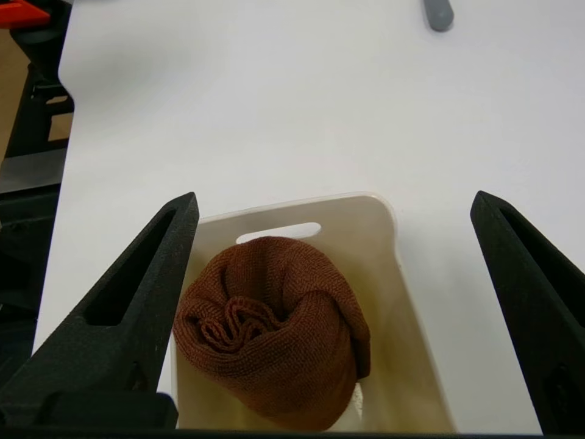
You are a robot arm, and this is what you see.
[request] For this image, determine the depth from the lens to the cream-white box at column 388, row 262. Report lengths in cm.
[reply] 18.2
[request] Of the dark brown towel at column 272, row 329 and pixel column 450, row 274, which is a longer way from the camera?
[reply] pixel column 450, row 274
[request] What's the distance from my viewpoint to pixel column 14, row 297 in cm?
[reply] 36.8
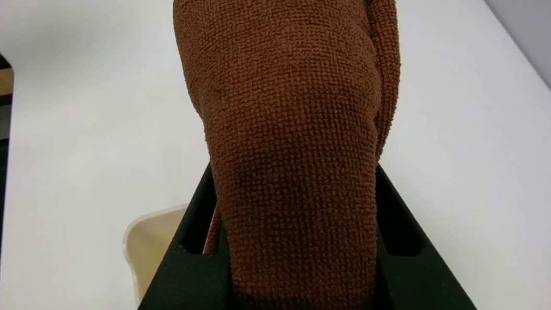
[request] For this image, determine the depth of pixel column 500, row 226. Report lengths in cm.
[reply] 33.4
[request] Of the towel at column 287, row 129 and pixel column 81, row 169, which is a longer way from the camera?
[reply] pixel column 81, row 169
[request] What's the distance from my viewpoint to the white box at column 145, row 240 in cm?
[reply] 28.6
